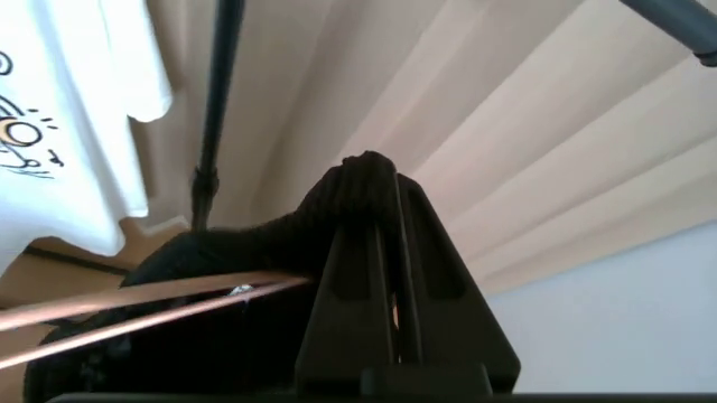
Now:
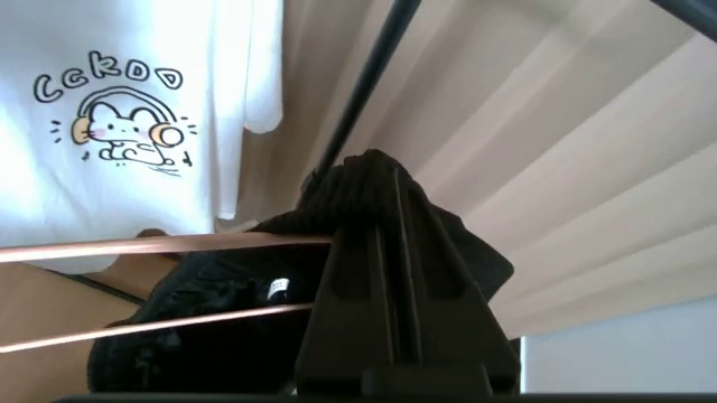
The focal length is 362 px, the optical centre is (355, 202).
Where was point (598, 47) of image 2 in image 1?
[505, 8]
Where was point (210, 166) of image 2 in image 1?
[93, 163]
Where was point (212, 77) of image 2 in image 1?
[60, 58]
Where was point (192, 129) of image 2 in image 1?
[48, 123]
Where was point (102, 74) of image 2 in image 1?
out of view
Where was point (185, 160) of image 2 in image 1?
[53, 160]
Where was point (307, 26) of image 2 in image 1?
out of view
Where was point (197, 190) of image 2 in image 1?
[83, 192]
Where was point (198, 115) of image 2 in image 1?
[53, 107]
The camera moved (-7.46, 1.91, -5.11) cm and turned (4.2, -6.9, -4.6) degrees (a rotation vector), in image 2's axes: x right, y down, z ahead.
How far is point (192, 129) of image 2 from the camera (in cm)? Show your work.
In image 1: (48, 123)
Lens distortion: small
Corrected for the turn = (48, 123) rotated by (-4.2, 6.9, 4.6) degrees = (125, 136)
Disparity in x = 125 - 192 = -67 px
Pixels from centre = 125 - 355 = -230 px
Depth = (focal length * move right - pixels from centre * move ahead) / disparity = (362 * (-7.46) - (-230) * (-5.11)) / (-67) = (-2700.52 - 1175.3) / (-67) = -3875.82 / (-67) = 57.8 cm
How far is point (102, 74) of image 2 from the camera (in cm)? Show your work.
In image 1: out of view, so can't triangulate
Depth by eye: about 45.5 cm
